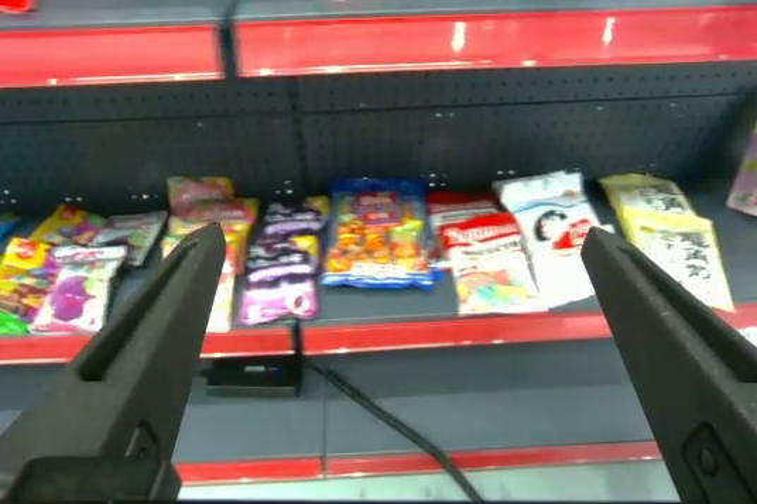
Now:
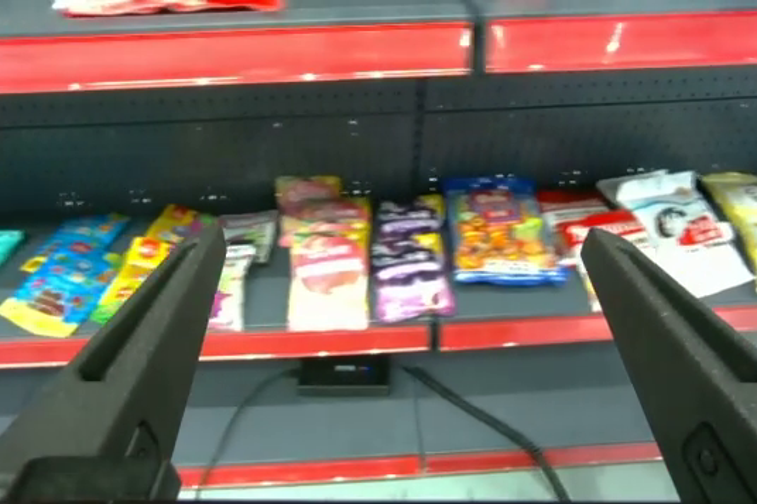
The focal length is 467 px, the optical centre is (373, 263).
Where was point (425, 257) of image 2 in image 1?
[300, 259]
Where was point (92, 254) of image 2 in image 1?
out of view
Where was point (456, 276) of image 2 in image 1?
[324, 278]
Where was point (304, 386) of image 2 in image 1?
[212, 386]
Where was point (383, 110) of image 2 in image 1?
[259, 111]
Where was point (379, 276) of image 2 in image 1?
[249, 278]
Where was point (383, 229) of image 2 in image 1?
[266, 231]
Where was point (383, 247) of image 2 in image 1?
[261, 249]
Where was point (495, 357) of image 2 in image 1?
[409, 359]
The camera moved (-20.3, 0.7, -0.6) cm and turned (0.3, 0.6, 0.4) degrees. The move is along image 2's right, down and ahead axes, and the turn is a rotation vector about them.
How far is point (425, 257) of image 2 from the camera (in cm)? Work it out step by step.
Match in image 1: (300, 259)
Lens distortion: small
Corrected for the turn = (300, 259) rotated by (-0.3, -0.6, -0.4) degrees = (295, 262)
Disparity in x = 295 - 425 = -130 px
Pixels from centre = 295 - 373 = -78 px
Depth = (focal length * move right - pixels from centre * move ahead) / disparity = (467 * (-20.3) - (-78) * (-0.6)) / (-130) = (-9480.1 - 46.8) / (-130) = -9526.9 / (-130) = 73.3 cm
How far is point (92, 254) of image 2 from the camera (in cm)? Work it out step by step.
Match in image 1: out of view, so can't triangulate
Depth: about 74.3 cm
